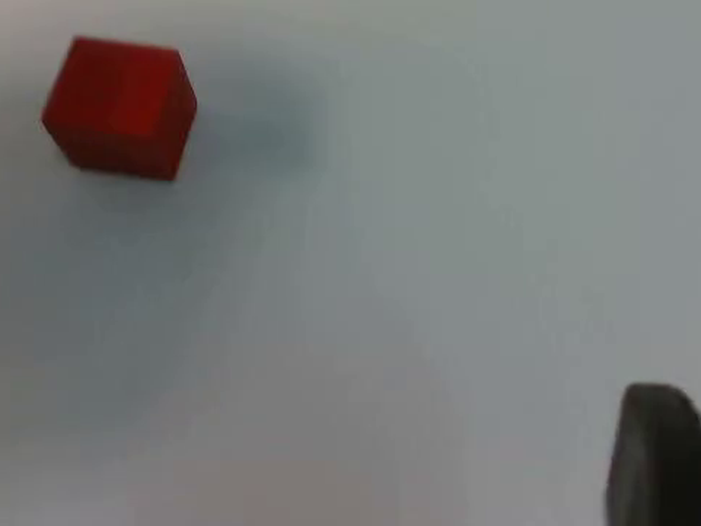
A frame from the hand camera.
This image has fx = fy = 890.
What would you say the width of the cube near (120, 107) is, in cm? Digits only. 6.7
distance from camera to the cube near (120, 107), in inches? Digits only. 15.4
